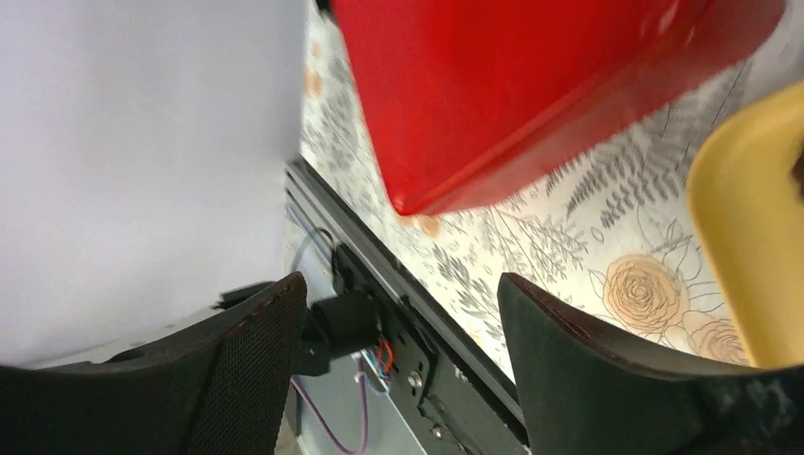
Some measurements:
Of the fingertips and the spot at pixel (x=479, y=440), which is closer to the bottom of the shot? The spot at pixel (x=479, y=440) is nearer the bottom of the shot than the fingertips.
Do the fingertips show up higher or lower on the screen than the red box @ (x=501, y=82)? The fingertips are lower in the picture.
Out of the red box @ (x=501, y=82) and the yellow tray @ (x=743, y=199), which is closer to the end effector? It's the red box.
